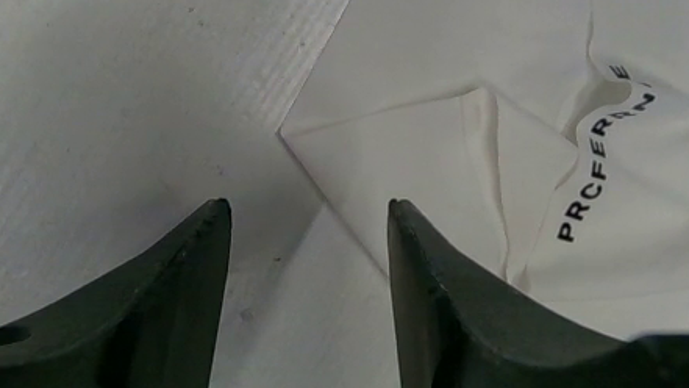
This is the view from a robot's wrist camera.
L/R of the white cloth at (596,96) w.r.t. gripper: Right.
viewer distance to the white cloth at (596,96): 20 centimetres.
